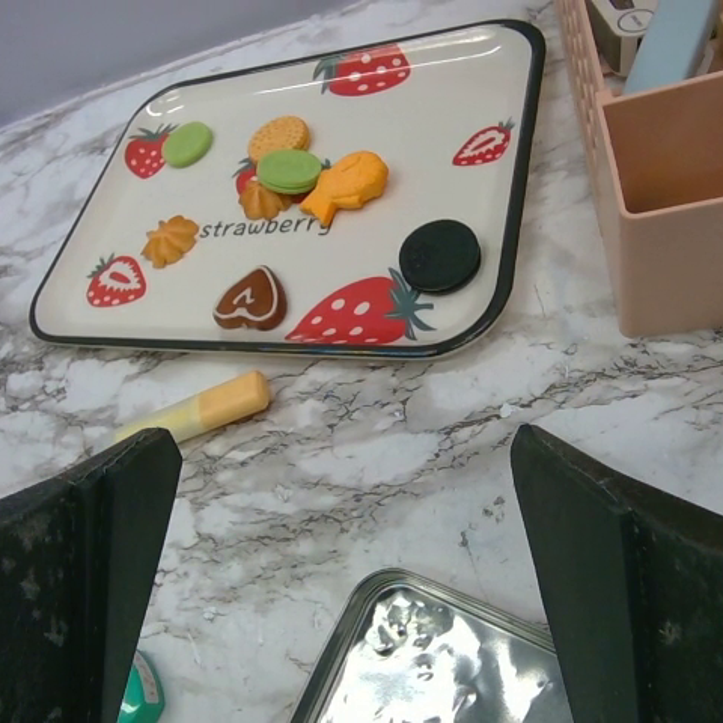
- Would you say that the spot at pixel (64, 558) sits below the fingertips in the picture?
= yes
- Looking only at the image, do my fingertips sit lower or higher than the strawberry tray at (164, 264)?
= lower
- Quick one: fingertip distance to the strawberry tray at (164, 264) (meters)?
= 0.323
